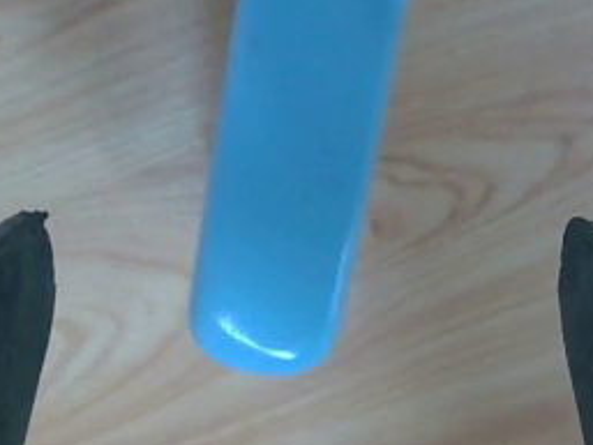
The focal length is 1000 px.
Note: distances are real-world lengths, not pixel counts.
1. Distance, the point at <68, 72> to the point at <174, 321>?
6.6 cm
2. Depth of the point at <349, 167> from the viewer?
16.9 cm
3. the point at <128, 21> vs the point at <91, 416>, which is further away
The point at <91, 416>
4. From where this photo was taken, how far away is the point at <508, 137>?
21.7 cm
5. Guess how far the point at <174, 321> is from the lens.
24.2 cm
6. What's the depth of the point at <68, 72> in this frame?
21.1 cm
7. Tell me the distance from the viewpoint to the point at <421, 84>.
21.1 cm
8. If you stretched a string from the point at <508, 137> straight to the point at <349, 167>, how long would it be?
6.2 cm
